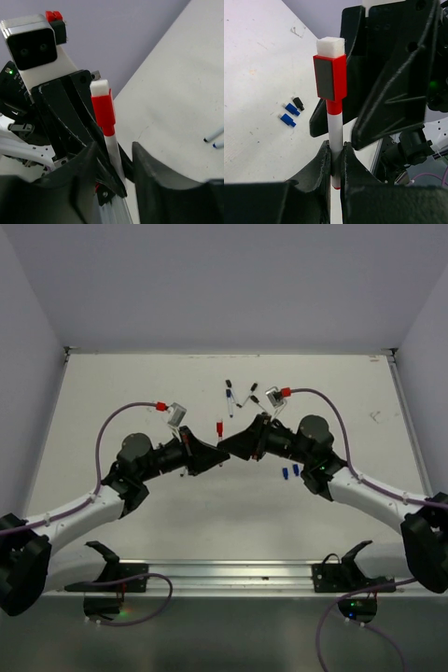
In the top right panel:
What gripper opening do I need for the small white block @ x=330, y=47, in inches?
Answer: 0.5in
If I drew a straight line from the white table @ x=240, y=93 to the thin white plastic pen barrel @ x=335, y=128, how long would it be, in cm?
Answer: 31.8cm
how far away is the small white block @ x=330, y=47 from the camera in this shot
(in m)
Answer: 0.087m
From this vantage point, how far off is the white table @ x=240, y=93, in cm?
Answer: 35.1cm
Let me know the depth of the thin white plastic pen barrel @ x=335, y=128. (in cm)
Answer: 11.3cm
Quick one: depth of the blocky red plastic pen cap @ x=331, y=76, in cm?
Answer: 9.3cm
